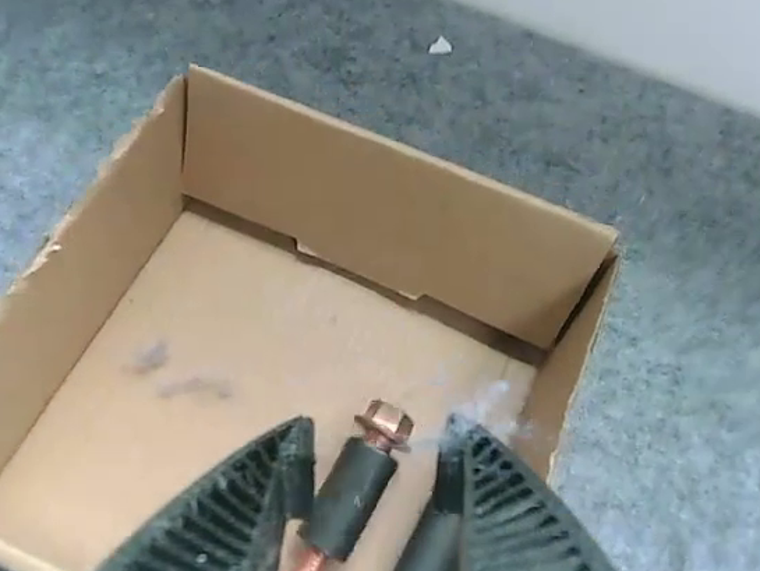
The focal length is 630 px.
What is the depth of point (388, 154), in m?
0.199
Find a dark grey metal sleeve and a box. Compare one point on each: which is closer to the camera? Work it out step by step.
Dark grey metal sleeve: at (349, 494), depth ≈ 18.4 cm
Box: at (262, 263), depth ≈ 23.7 cm
Compare the depths: 18.4 < 23.7
Answer: dark grey metal sleeve
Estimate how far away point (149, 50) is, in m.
0.282
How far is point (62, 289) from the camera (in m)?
0.193
